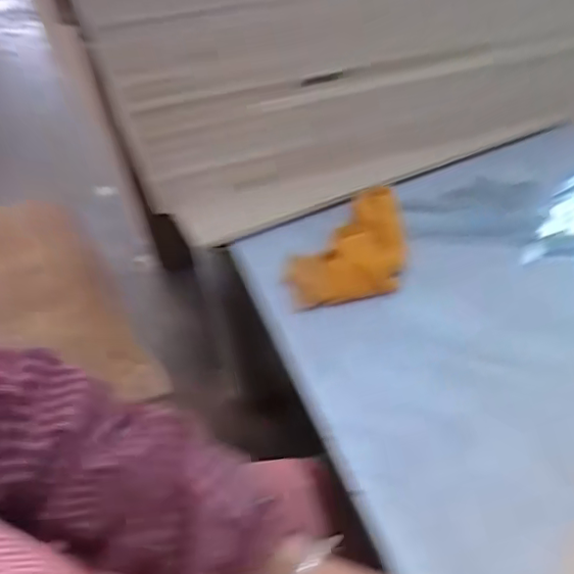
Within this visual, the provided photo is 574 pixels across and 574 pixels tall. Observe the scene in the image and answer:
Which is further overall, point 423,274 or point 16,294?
point 16,294

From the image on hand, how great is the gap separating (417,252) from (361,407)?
0.693ft

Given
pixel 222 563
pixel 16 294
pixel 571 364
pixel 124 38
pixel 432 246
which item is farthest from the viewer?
pixel 16 294

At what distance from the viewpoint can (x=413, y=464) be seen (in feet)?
1.59

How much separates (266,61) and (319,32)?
0.10 m

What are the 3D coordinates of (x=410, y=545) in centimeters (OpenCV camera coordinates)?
(10.0, 21.2, 44.6)

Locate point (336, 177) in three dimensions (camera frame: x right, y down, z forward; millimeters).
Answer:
(66, -129, 756)

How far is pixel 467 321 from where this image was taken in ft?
1.89

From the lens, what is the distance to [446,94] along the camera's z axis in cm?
71.8

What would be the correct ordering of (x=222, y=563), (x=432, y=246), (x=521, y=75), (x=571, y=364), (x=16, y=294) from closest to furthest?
(x=222, y=563)
(x=571, y=364)
(x=432, y=246)
(x=521, y=75)
(x=16, y=294)

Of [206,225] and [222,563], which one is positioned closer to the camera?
[222,563]

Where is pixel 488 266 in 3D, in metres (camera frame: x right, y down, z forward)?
(0.221, -0.022, 0.628)

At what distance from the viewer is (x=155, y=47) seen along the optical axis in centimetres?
59.3

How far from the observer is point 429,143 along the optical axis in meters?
0.76

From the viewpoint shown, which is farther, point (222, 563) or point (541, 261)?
point (541, 261)

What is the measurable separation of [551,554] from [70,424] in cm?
35.8

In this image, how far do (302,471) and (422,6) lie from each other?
529mm

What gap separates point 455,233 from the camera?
67.2 centimetres

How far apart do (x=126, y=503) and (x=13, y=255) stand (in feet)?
2.56

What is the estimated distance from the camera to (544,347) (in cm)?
54.4

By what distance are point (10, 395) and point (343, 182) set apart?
1.725 ft

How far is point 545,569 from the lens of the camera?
0.41m

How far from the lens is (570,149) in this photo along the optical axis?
0.77m
